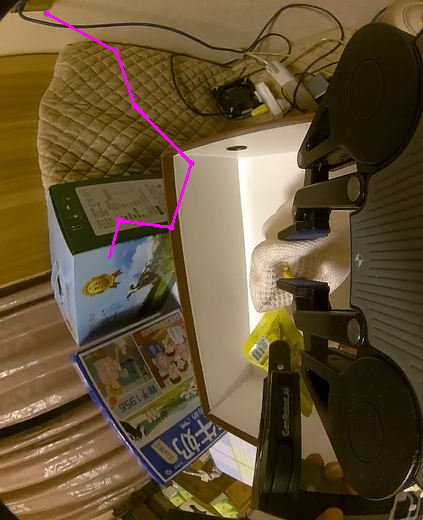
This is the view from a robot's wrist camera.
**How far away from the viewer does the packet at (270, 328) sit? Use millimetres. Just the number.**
246

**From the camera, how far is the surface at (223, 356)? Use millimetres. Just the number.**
314

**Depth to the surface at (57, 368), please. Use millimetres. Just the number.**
1017

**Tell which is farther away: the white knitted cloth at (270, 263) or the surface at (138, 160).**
surface at (138, 160)

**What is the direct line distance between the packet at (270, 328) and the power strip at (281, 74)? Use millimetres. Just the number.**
456

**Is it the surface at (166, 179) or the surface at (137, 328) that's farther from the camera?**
surface at (137, 328)

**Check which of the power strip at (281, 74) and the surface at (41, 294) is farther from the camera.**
surface at (41, 294)

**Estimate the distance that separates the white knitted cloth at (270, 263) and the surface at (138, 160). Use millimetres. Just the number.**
393

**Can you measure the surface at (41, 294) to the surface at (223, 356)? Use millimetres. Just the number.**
1063

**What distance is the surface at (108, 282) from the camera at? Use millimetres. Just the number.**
297

